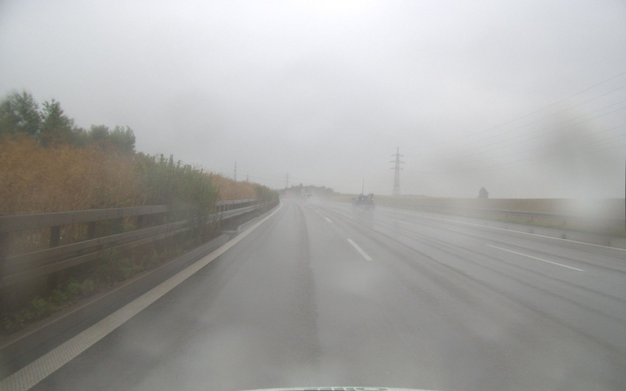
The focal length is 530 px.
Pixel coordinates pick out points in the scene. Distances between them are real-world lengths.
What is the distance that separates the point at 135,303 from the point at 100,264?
1.43m

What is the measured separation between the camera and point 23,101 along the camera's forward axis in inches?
2306

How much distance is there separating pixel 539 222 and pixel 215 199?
21.7m

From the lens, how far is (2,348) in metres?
4.76

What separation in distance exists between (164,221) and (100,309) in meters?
6.70

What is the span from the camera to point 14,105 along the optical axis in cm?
5915

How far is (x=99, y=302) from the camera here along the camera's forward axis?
6997mm

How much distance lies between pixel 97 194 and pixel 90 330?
15.0 feet

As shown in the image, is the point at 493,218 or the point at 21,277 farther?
the point at 493,218

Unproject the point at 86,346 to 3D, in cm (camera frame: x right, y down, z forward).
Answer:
(-231, 147, 525)

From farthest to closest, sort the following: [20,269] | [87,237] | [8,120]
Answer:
[8,120], [87,237], [20,269]

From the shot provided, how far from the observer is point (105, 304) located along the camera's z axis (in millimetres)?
7054

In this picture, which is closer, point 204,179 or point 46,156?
point 46,156

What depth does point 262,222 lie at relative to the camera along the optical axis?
29222 millimetres

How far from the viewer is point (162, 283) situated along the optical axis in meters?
8.94

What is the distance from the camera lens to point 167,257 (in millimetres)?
11345

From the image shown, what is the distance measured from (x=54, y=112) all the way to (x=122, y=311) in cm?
6495

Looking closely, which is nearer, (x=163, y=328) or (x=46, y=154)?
(x=163, y=328)

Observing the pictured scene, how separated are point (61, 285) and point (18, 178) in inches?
71.8

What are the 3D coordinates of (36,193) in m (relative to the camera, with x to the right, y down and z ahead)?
(-3.83, 0.01, 7.16)

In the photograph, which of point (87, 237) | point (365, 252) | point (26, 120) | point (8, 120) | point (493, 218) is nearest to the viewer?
point (87, 237)

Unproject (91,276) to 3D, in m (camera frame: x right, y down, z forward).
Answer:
(-3.60, 1.27, 8.34)

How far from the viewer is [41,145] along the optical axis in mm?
9347
